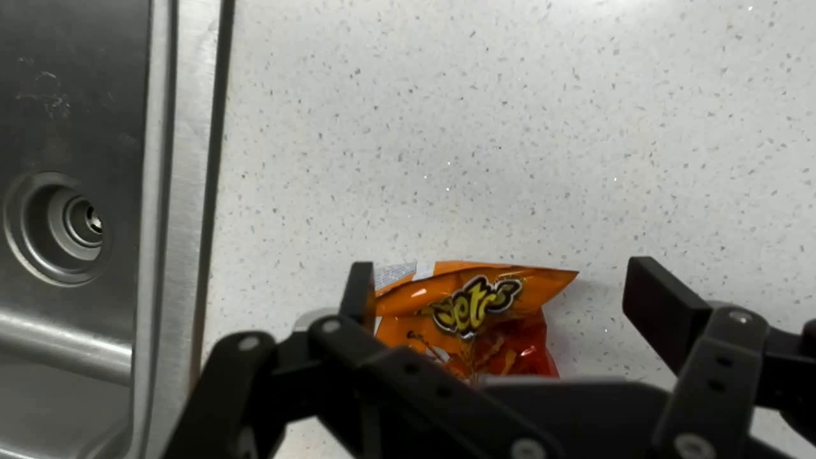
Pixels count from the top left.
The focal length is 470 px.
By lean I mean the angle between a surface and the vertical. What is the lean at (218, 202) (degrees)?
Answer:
90°
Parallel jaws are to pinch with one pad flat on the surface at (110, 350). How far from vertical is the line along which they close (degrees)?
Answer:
33°
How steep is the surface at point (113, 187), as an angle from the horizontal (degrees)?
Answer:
3°
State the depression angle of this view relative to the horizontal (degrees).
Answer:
74°
